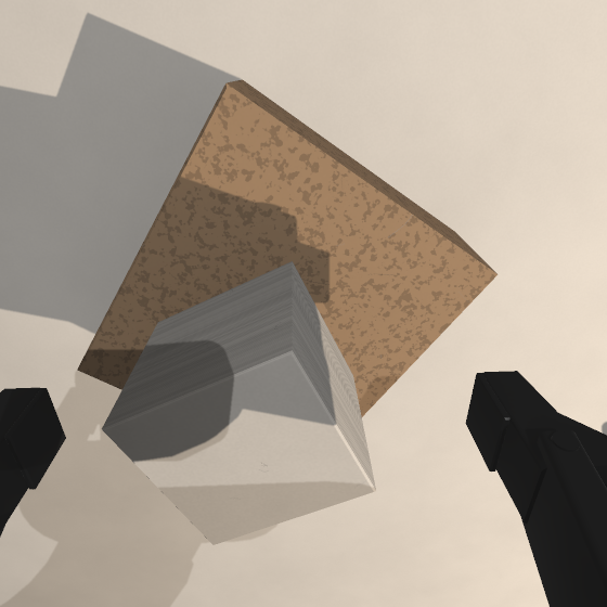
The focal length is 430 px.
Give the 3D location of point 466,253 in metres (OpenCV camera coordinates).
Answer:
(0.050, -0.015, 0.132)

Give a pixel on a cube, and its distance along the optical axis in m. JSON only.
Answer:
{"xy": [245, 411], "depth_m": 0.096}

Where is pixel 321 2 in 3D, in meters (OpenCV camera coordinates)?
(0.006, -0.095, 0.136)

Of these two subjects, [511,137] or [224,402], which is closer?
[224,402]

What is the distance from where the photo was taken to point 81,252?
174mm

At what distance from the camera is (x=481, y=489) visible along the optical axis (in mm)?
248

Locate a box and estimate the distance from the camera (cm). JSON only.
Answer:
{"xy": [306, 219], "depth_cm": 12.5}

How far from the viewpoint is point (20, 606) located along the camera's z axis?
29.4 centimetres

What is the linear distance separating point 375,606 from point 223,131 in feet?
1.078

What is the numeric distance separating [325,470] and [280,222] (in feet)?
0.225

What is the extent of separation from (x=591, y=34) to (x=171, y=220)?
0.148m

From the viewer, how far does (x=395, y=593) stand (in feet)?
0.974

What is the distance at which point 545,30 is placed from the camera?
5.57 inches

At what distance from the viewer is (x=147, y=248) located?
129 mm

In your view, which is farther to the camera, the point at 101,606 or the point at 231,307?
the point at 101,606

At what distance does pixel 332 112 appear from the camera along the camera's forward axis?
0.497 ft

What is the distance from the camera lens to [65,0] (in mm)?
135
